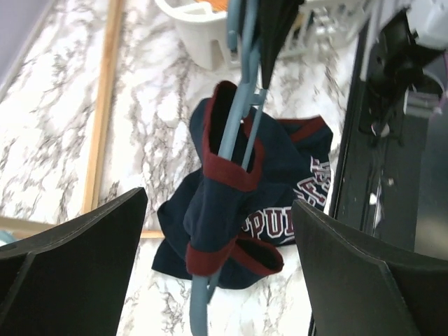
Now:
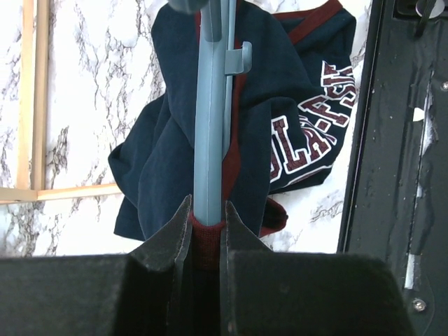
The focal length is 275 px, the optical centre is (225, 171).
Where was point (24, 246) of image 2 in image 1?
hidden
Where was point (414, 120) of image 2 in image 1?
[370, 203]
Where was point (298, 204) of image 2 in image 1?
[289, 256]
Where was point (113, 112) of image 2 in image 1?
[155, 175]
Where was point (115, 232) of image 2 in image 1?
[152, 268]
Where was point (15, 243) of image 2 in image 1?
hidden
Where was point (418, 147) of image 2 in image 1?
[372, 222]
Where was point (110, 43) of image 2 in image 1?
[157, 123]
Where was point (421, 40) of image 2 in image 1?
[375, 149]
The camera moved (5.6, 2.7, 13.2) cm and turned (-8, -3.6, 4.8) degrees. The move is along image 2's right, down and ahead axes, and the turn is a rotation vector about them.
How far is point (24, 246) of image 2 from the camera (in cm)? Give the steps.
Match in image 1: hidden, so can't triangulate
Estimated depth: about 36.7 cm
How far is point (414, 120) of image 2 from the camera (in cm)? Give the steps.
Match in image 1: (370, 203)
Lens distortion: small
Corrected for the turn = (370, 203) rotated by (8, 3.6, -4.8) degrees = (393, 152)
Shift in y = 152 - 120 = 32 px
Pixels from centre = 152 - 171 = -19 px
Depth = (focal length * move down - pixels from centre * move ahead) / shift = (275 * 2.7 - (-19) * 13.2) / 32 = (742.5 - (-250.8)) / 32 = 993.3 / 32 = 31.0 cm
